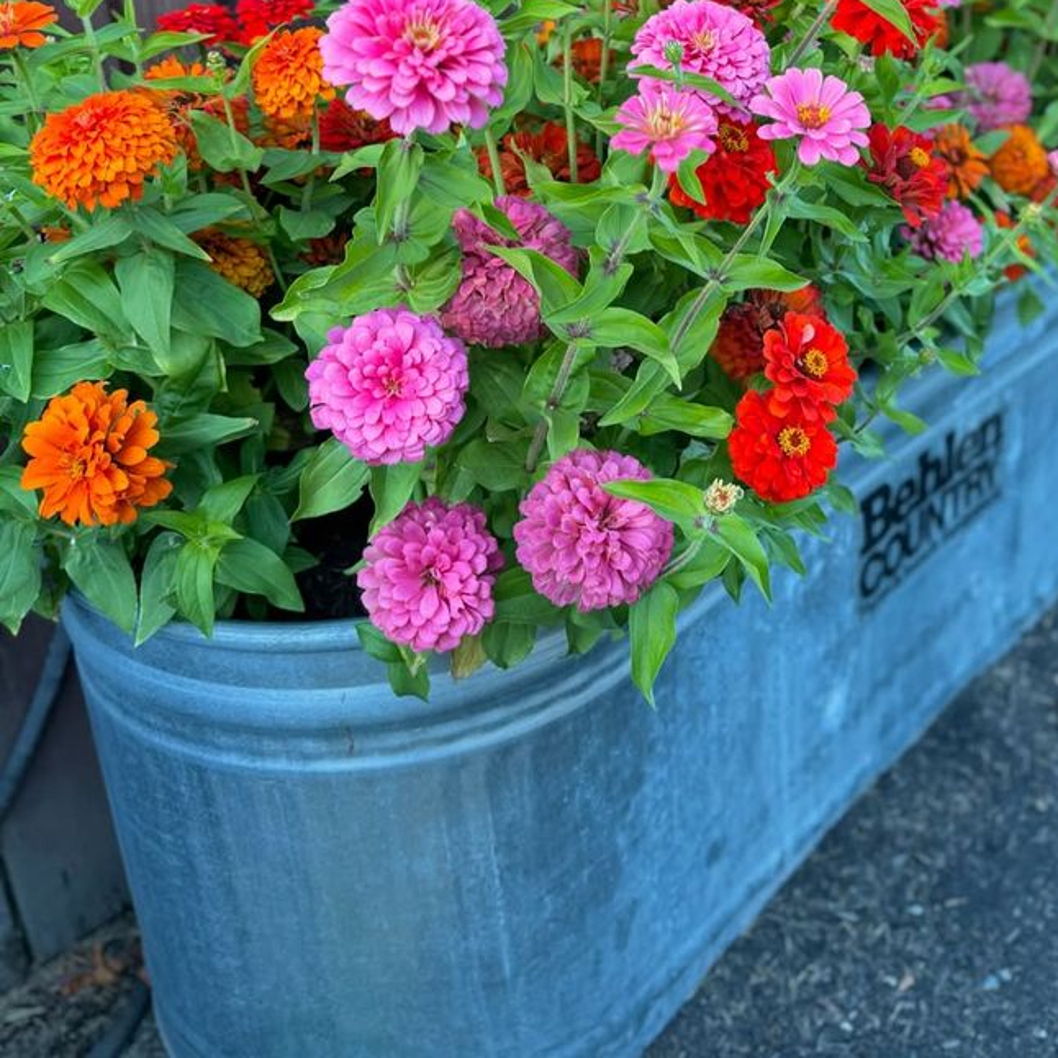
A grasp on the green leaf @ column 103, row 575 requires a jaw opening of about 1.3 inches.
The estimated width of the orange zinnia flower @ column 94, row 457 is 3.2 inches.
Taking depth into account, the magenta zinnia flower @ column 416, row 54 and the orange zinnia flower @ column 94, row 457 are 11.8 inches apart.
